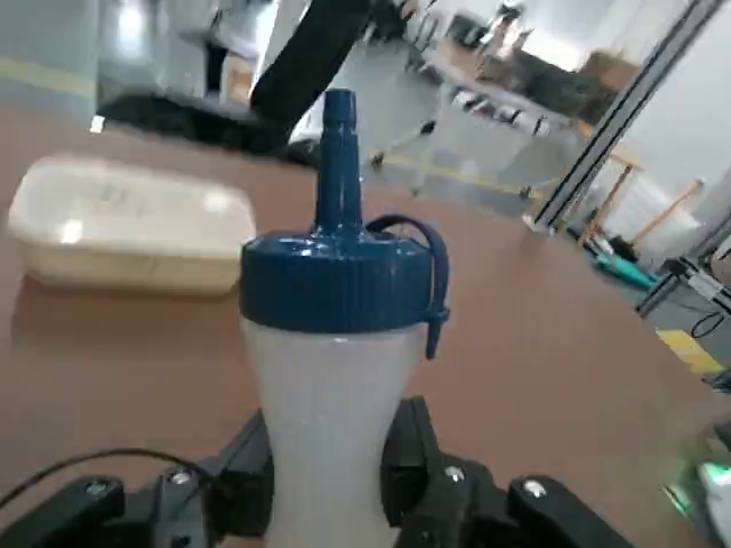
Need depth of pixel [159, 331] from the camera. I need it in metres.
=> Pixel [159, 331] sits about 0.392 metres away.
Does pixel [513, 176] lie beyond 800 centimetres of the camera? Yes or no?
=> No.
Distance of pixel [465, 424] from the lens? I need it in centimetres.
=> It's roughly 44.5 centimetres from the lens.
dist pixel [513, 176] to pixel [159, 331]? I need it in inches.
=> It's about 136.5 inches.
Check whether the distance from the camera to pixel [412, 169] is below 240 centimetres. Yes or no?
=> No.
